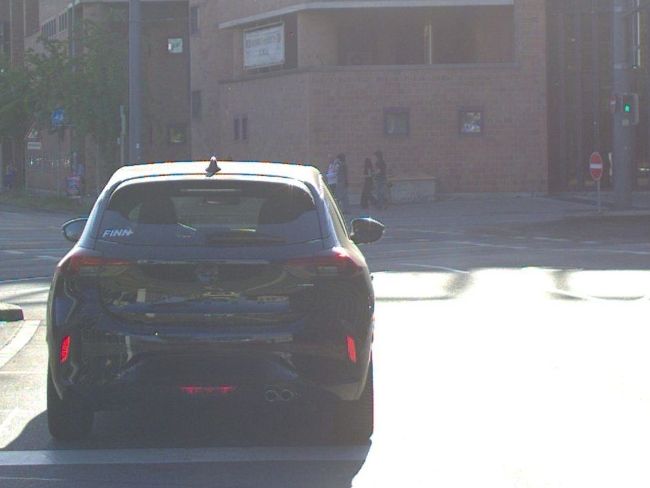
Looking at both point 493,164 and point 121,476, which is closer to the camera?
point 121,476

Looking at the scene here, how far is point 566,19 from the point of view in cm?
7446

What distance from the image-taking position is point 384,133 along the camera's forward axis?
7466 centimetres

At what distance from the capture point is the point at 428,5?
7472cm

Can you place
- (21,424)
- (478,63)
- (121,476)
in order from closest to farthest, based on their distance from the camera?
(121,476)
(21,424)
(478,63)

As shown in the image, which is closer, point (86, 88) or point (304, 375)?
point (304, 375)

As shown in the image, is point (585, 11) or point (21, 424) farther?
point (585, 11)

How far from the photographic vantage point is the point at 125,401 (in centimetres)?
1135

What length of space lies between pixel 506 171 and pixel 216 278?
64.0 meters

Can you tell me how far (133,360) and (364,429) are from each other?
1.23 metres

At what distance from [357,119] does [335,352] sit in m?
63.5

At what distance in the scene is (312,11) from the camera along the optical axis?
256ft

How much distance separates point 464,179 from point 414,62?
4.12 metres

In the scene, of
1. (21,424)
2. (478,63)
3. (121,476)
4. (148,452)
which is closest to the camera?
(121,476)

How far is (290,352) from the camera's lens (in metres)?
11.2

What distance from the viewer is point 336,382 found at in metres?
11.3

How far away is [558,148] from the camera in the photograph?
245 feet

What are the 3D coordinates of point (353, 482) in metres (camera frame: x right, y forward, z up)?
(0.13, 10.72, -1.10)

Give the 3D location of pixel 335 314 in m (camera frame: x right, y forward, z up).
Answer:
(0.05, 11.36, -0.34)

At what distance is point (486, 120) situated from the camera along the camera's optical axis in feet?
249

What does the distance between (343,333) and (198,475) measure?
1.01m

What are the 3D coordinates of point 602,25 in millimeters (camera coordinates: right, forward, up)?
(9016, 74775, 7035)

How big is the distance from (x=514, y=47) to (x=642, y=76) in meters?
10.6
